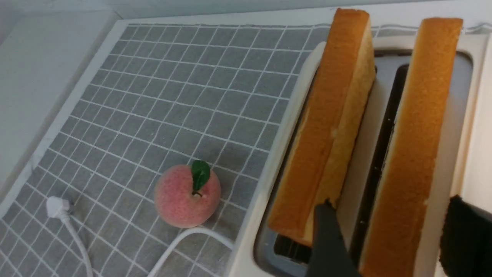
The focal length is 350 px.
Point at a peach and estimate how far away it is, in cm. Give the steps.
Pixel: (185, 208)
Opposite edges: (155, 191), (218, 203)
Size in pixels = √((218 − 155)² + (203 − 191)²) = 64 px
Actual size ≈ 7.5 cm
Distance from the camera = focal length × actual size / size in pixels = 350 × 7.5 / 64 = 41.0 cm
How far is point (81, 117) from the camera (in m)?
0.727
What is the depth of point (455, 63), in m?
0.203
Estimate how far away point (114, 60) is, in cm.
77.2
